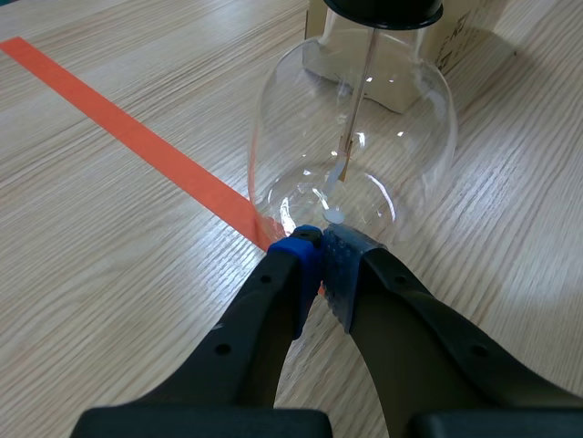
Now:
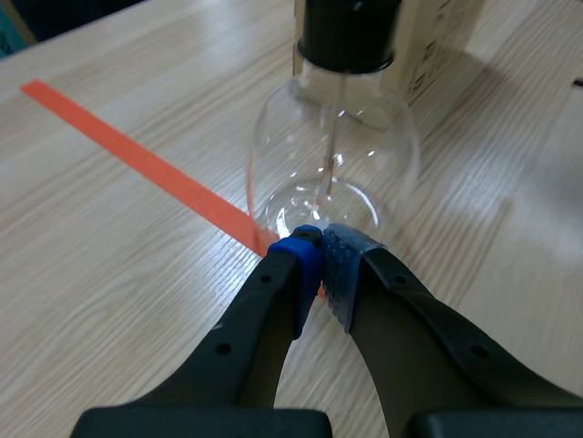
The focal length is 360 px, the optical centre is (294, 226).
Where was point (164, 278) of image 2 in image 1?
[149, 268]
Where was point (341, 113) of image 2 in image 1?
[369, 79]
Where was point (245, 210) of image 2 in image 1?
[245, 194]
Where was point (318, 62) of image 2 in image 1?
[347, 11]
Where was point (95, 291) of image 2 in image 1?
[68, 280]
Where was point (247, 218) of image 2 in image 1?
[247, 204]
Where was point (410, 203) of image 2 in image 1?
[430, 196]
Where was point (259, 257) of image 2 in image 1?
[258, 250]
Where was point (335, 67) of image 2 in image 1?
[369, 18]
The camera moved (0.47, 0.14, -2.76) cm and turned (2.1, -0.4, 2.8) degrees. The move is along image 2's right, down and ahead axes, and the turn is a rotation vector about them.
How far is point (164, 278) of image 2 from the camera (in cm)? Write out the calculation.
Same point in image 1: (149, 268)
Lens distortion: small
Corrected for the turn = (149, 268) rotated by (-2.1, 0.4, -2.8) degrees = (154, 288)
Shift in x = 154 - 164 = -10 px
Pixels from centre = 154 - 294 = -140 px
Depth = (focal length * move right - pixels from centre * move ahead) / shift = (360 * 0.47 - (-140) * (-2.76)) / (-10) = (169.2 - 386.4) / (-10) = -217.2 / (-10) = 21.7 cm
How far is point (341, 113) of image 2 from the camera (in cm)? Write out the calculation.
Same point in image 1: (369, 79)
Lens distortion: small
Corrected for the turn = (369, 79) rotated by (-2.1, 0.4, -2.8) degrees = (364, 90)
Shift in x = 364 - 341 = 23 px
Pixels from centre = 364 - 294 = 70 px
Depth = (focal length * move right - pixels from centre * move ahead) / shift = (360 * 0.47 - 70 * (-2.76)) / 23 = (169.2 - (-193.2)) / 23 = 362.4 / 23 = 15.8 cm
